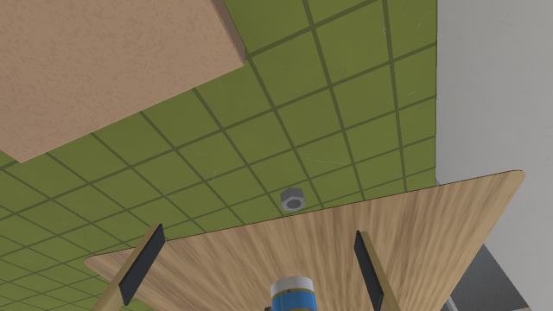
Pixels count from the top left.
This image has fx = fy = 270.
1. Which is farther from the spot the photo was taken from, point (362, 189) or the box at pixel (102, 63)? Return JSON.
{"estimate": "point (362, 189)"}
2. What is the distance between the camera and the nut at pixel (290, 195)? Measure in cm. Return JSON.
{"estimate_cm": 22.2}
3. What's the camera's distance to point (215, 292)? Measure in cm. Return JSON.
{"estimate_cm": 35.5}
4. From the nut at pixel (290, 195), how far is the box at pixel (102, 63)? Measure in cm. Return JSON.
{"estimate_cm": 15.4}
